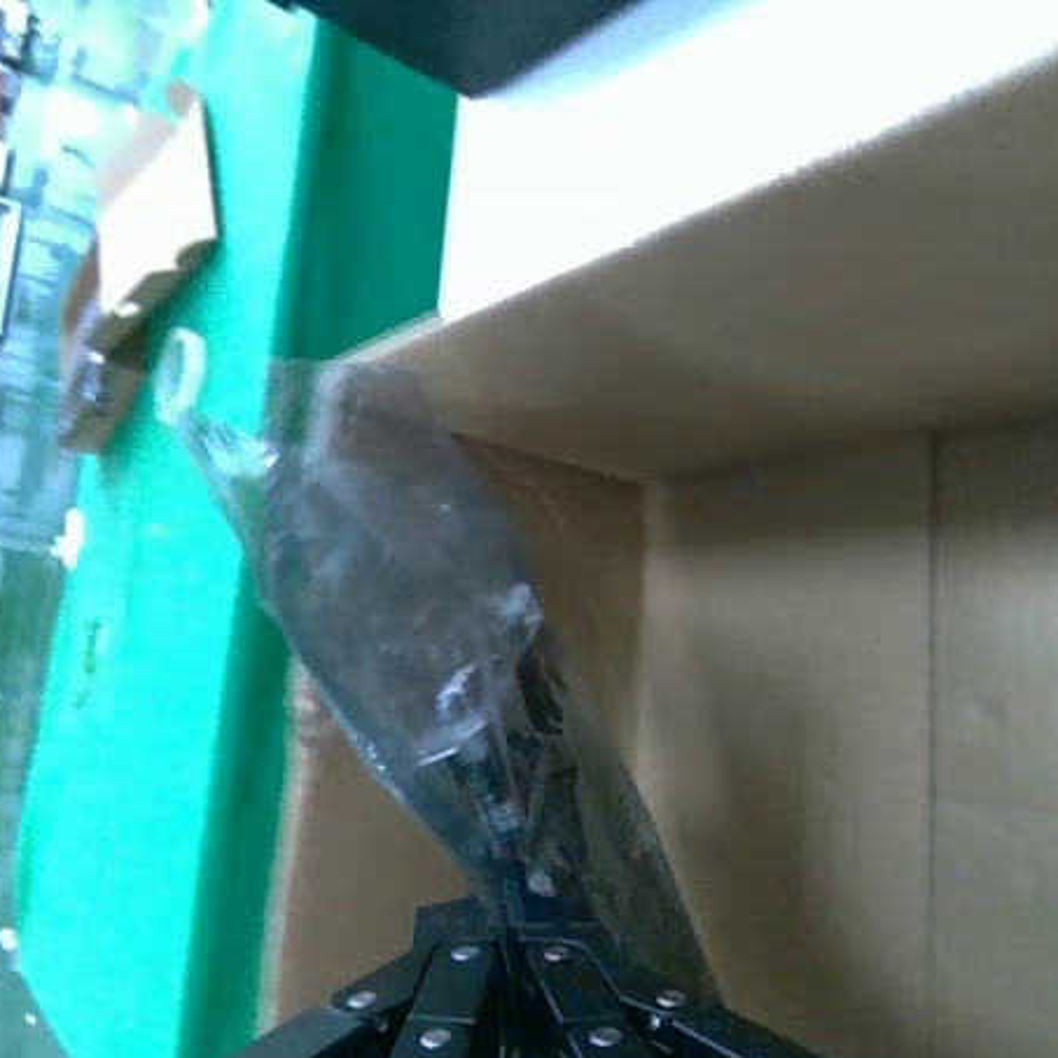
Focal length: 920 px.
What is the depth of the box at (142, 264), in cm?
106.8
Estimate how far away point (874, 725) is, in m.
0.302
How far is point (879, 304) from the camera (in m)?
0.209
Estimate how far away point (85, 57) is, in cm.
499.8
